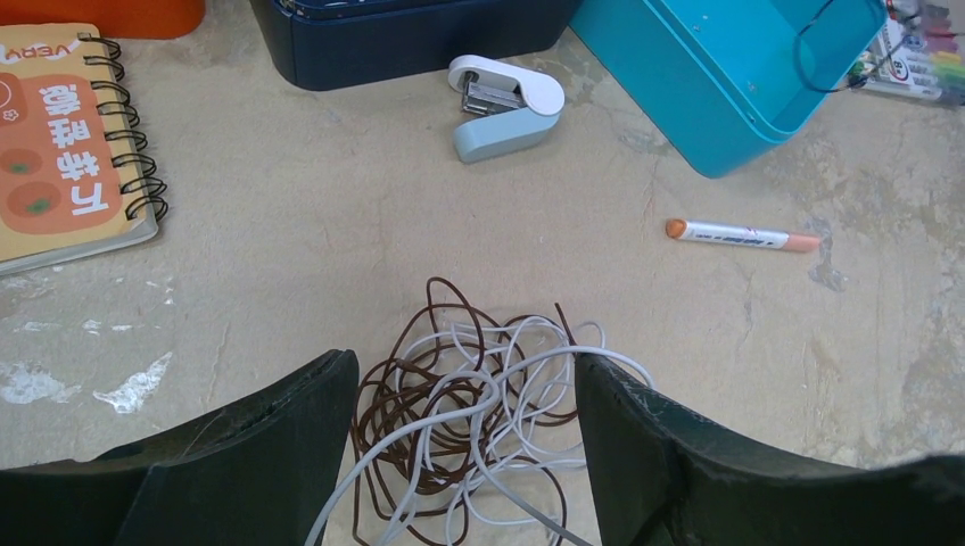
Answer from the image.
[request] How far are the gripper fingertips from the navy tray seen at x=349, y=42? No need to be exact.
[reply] Around 17 centimeters
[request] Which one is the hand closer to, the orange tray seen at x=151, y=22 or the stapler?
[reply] The stapler
